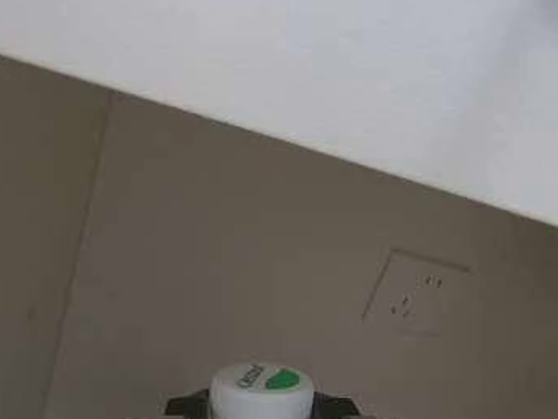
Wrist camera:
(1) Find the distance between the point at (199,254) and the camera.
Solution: 627 millimeters
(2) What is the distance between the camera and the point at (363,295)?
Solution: 657 millimeters
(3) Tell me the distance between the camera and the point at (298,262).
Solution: 639 millimeters
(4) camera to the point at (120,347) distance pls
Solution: 648 millimeters
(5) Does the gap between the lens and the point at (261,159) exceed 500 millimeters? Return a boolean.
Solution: True
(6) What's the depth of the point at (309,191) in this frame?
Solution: 624 millimeters
